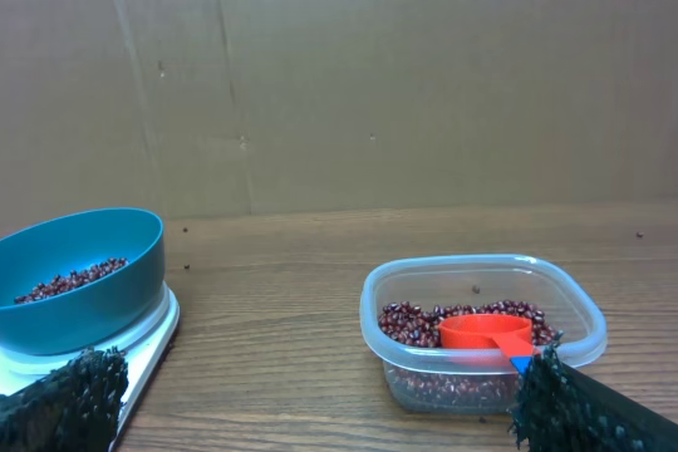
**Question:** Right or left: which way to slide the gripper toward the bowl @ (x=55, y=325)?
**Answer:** left

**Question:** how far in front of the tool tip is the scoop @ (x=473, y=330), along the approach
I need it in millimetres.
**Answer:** 165

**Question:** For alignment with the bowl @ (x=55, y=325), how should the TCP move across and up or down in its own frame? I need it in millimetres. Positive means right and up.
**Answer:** -199, -119

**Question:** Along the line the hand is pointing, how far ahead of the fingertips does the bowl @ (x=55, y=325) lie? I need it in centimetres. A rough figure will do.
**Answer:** 16

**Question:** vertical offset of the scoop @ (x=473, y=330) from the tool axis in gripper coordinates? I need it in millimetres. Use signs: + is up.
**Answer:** -121

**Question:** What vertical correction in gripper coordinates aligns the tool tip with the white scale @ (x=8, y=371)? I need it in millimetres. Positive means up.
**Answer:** -178

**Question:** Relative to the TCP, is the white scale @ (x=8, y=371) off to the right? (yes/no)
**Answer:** no

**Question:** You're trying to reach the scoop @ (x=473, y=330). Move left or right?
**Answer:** right

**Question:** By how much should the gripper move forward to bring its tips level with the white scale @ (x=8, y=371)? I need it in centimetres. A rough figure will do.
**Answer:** 18

